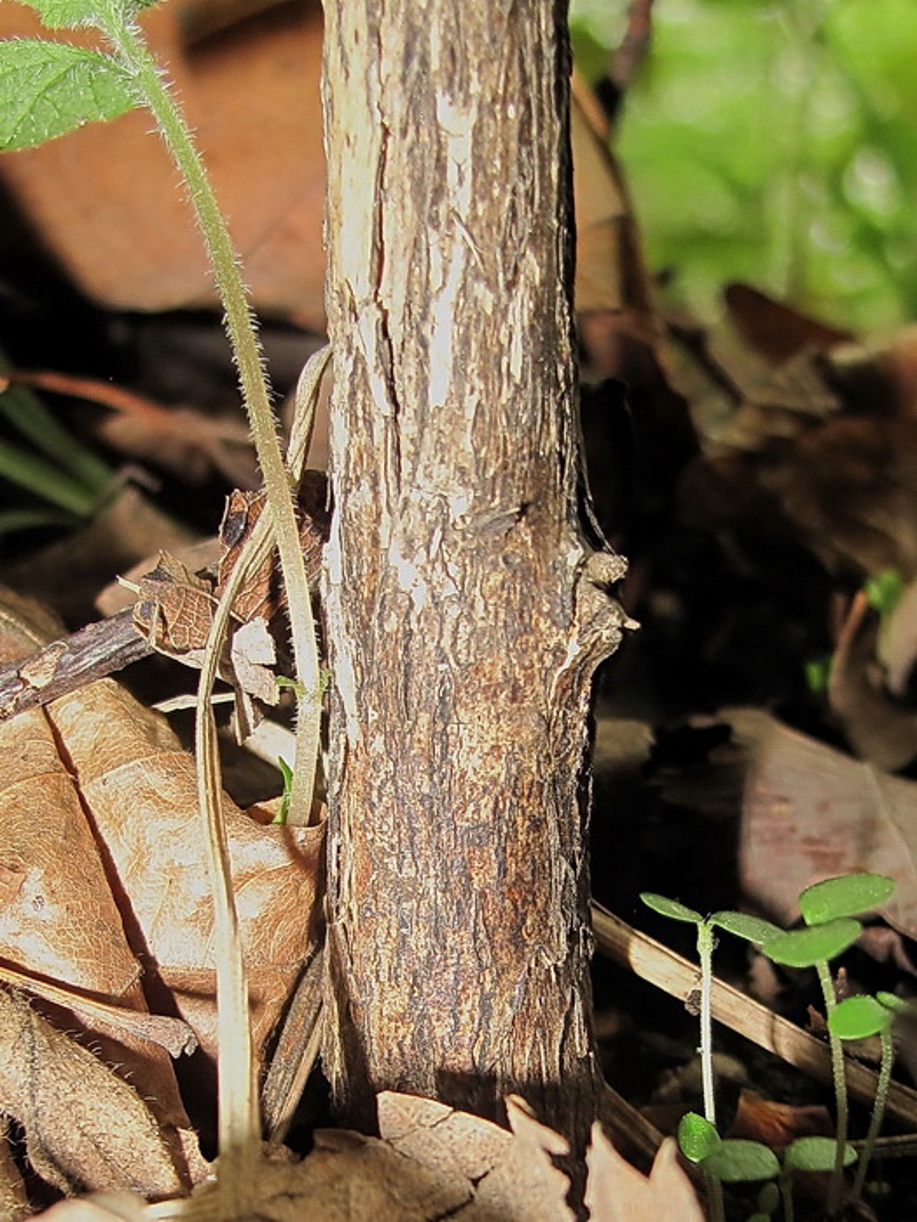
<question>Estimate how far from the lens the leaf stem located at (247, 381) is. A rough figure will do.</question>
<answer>About 16 cm from the camera.</answer>
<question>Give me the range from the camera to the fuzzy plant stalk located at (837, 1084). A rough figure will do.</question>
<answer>About 17 cm.</answer>
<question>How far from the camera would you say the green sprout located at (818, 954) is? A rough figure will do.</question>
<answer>The camera is 16 cm from the green sprout located at (818, 954).</answer>
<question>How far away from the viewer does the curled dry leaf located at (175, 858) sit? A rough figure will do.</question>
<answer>Maybe 18 cm.</answer>
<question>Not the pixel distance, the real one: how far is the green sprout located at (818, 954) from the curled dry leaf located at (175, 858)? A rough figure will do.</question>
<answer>That's roughly 6 cm.</answer>
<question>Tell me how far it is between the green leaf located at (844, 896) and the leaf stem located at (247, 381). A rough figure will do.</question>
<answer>Around 7 cm.</answer>
